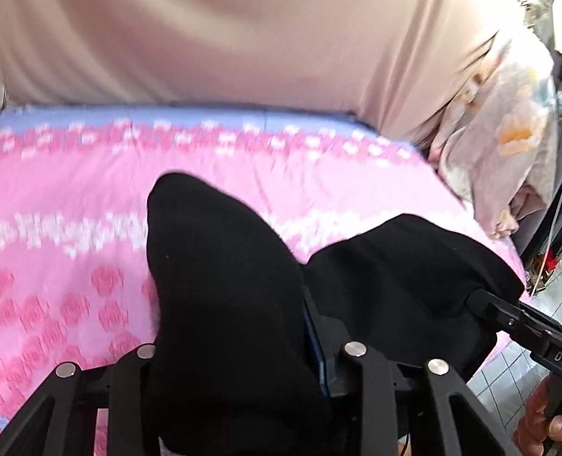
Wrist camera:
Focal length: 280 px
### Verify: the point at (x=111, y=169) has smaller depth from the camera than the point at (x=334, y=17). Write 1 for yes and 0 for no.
1

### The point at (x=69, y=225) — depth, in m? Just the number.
0.283

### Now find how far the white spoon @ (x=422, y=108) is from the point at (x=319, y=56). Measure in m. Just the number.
White spoon not found.

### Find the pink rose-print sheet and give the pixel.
(x=22, y=273)

